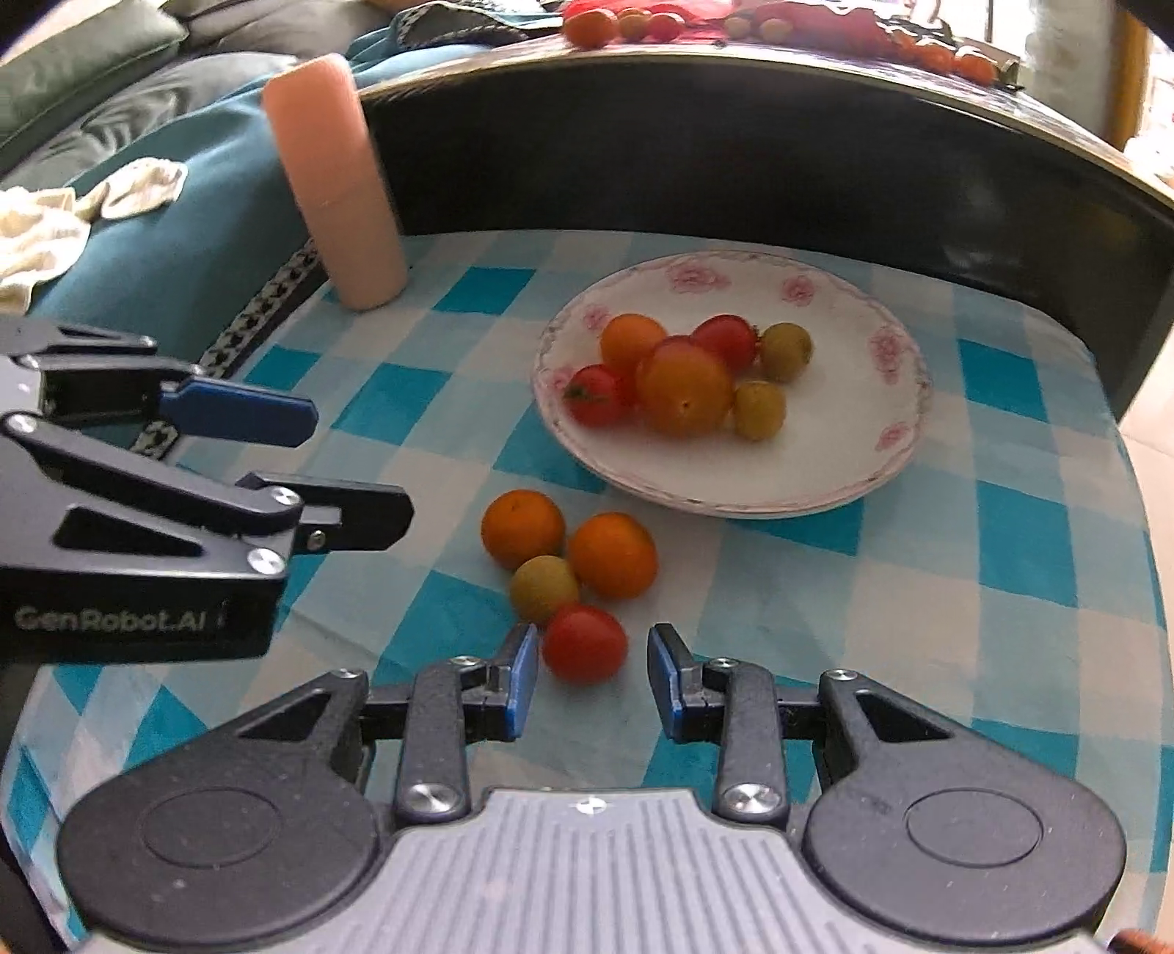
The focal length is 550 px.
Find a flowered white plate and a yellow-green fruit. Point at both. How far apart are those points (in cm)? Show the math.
Flowered white plate: at (844, 441), depth ≈ 22.2 cm
Yellow-green fruit: at (544, 588), depth ≈ 19.3 cm
Offset in the image plane ≈ 14.2 cm
Depth offset = 22.2 - 19.3 = 2.9 cm
Total distance = √(offset in the image plane² + depth offset²) = √(14.2² + 2.9²) = 14.5 cm
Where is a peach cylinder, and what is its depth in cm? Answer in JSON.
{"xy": [338, 184], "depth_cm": 27.6}
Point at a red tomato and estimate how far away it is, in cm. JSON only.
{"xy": [585, 644], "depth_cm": 17.9}
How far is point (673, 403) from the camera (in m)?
0.220
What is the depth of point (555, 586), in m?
0.194
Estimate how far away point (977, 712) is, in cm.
15.4
